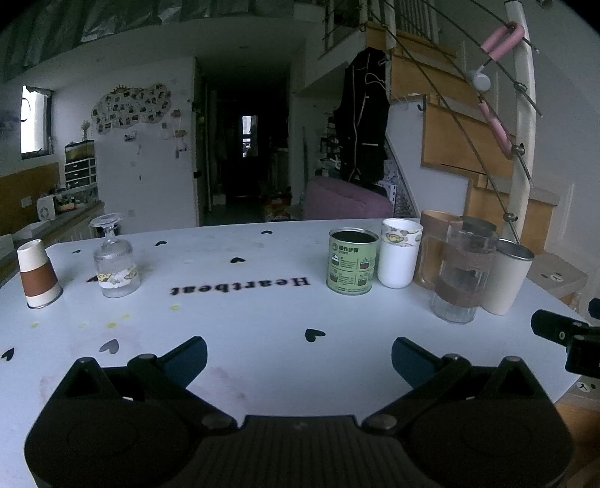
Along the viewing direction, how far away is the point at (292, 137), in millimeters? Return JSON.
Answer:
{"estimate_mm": 2608}
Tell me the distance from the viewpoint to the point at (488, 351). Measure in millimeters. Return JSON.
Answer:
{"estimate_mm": 278}
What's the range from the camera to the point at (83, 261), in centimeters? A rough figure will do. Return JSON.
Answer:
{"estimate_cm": 48}
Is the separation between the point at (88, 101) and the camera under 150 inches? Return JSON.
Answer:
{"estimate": true}
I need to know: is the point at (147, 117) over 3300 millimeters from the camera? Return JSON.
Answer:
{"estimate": false}
